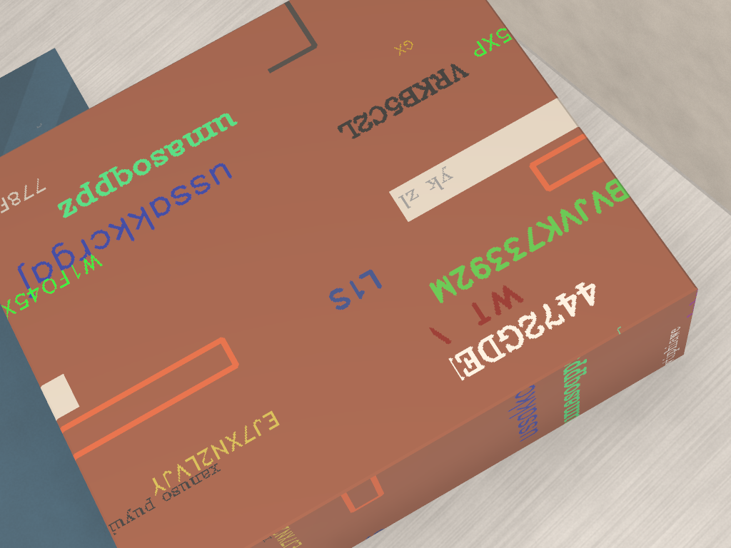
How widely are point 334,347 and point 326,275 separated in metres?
0.03

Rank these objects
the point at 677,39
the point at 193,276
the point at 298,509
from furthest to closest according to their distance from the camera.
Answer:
the point at 677,39, the point at 193,276, the point at 298,509

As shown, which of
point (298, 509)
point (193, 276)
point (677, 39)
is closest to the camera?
point (298, 509)

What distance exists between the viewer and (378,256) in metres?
0.47

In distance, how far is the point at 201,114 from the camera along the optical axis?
500 mm

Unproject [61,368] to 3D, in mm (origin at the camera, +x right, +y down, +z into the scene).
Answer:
(-100, 31, 469)

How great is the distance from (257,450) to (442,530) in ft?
0.27

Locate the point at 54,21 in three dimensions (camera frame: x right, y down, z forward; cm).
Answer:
(-13.1, -10.6, 60.1)

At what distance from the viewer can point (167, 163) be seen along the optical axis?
494 millimetres

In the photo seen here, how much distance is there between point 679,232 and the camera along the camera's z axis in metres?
0.53

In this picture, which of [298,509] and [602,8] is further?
[602,8]

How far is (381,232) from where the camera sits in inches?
18.63

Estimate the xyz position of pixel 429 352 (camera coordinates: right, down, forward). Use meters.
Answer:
(0.020, 0.025, 0.454)

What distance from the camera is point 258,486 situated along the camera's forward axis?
44.4 centimetres

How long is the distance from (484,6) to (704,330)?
0.14 meters

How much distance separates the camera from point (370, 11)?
0.51 meters

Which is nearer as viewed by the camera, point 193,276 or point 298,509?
point 298,509

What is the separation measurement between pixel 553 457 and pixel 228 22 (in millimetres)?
226

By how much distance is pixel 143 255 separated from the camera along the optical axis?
1.579 ft

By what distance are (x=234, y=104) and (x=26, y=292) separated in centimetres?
9.6

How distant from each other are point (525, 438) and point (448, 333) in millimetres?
60

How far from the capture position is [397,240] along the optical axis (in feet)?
1.55
